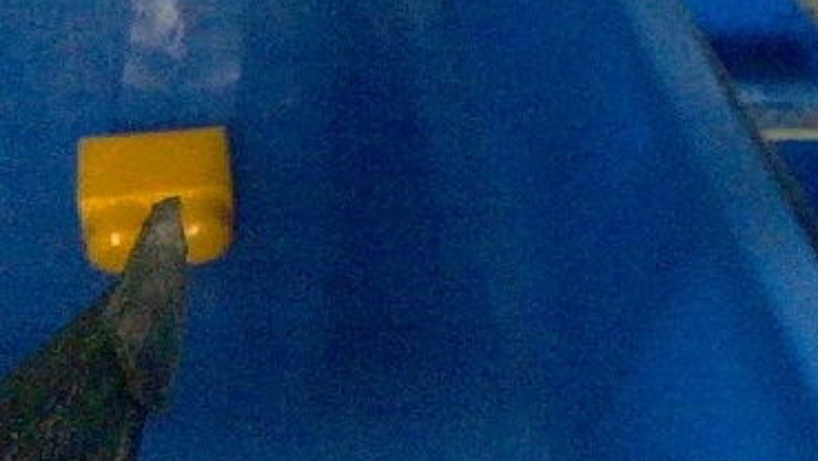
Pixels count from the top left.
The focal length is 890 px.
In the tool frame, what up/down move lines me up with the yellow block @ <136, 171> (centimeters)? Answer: Move 15.0 cm down.
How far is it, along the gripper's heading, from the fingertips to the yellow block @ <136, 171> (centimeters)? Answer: Looks like 24.0 cm.
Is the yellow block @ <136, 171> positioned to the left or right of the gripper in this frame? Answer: Left, as far as I can tell.
